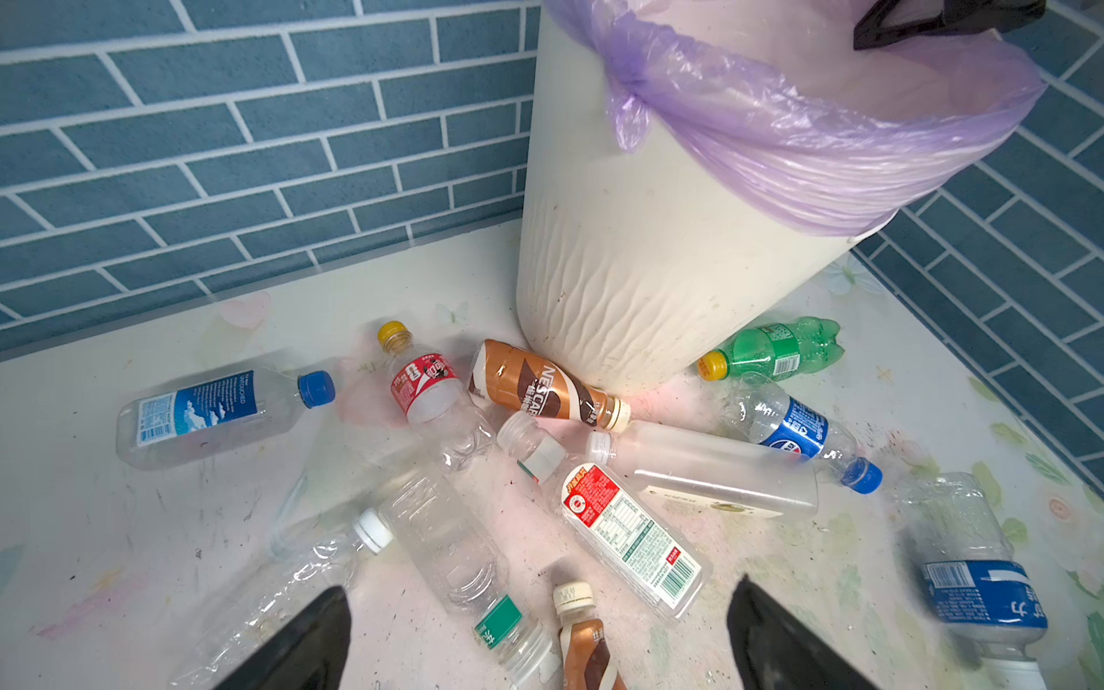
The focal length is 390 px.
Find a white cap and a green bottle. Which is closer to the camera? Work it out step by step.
White cap: pixel (374, 533), depth ≈ 31.8 cm
Green bottle: pixel (779, 351), depth ≈ 41.0 cm
Depths: 31.8 < 41.0
Closer to the camera: white cap
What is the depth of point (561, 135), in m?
0.23
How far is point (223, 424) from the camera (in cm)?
33.3
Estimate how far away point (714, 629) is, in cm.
34.2
